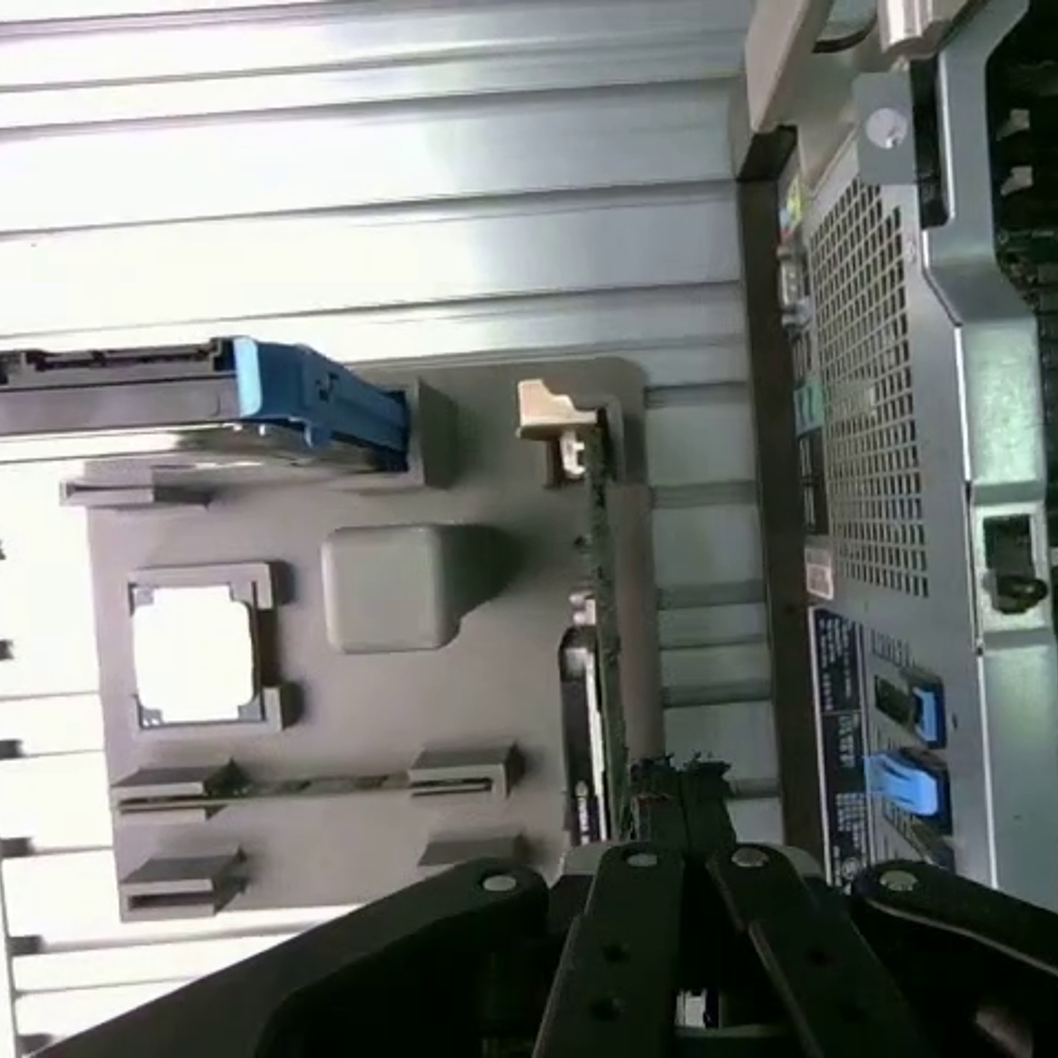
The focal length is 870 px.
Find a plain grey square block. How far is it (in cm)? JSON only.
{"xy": [402, 585], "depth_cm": 19.5}
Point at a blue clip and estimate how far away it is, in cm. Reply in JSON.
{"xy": [289, 384], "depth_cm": 18.5}
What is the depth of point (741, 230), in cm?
32.2
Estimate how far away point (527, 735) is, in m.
0.34
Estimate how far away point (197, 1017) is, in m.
0.07
